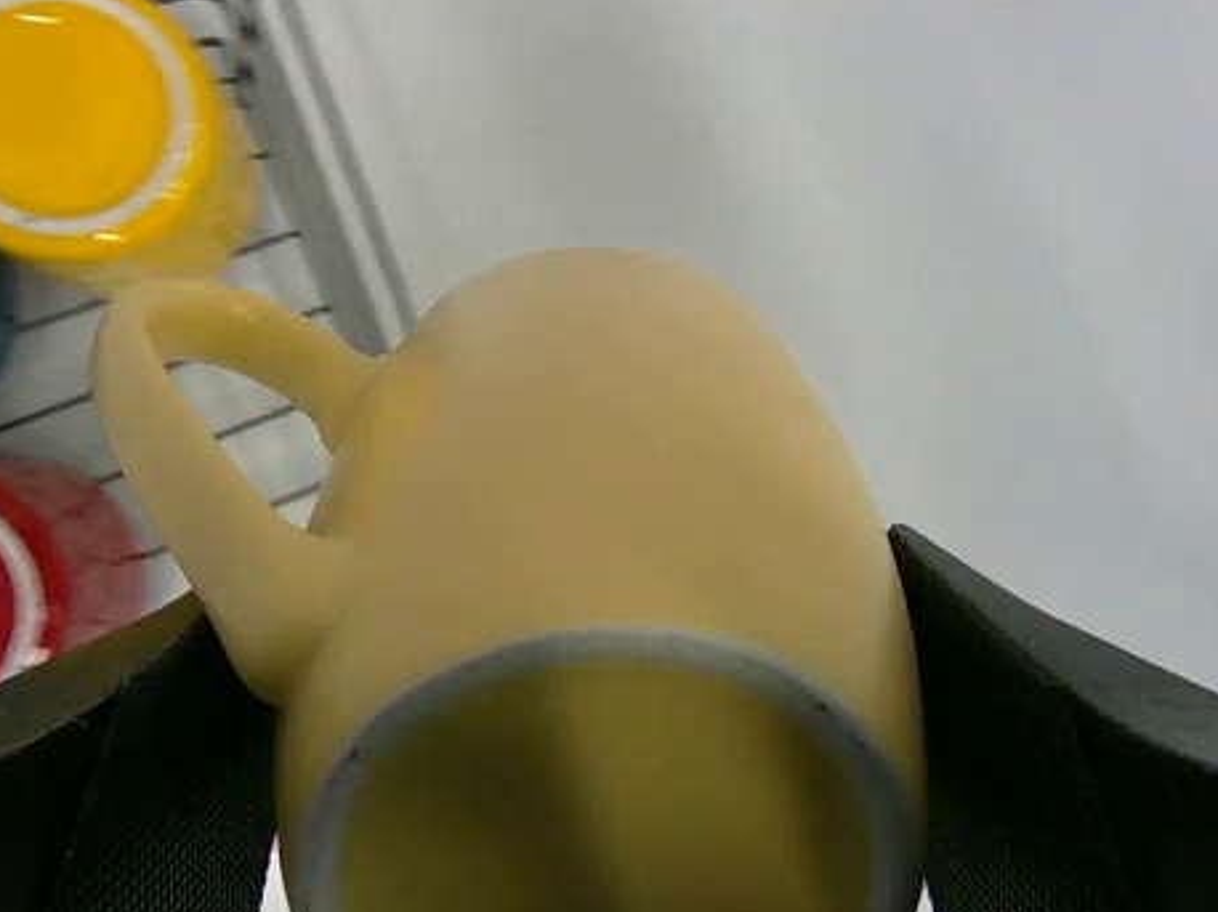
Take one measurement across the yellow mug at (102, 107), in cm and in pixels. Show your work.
Real size ≈ 8.0 cm
Opposite edges: (6, 251), (164, 15)
Size in the image = √((164 − 6)² + (251 − 15)²) = 284 px
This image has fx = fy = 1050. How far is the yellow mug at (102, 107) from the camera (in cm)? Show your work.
Depth = focal length × real size ÷ size in the image = 1050 × 8.0 ÷ 284 = 29.6 cm
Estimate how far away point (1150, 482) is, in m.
0.486
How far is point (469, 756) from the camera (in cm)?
8.7
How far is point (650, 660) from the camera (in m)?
0.083
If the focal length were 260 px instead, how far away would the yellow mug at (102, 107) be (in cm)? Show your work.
Depth = focal length × real size ÷ size in the image = 260 × 8.0 ÷ 284 = 7.3 cm
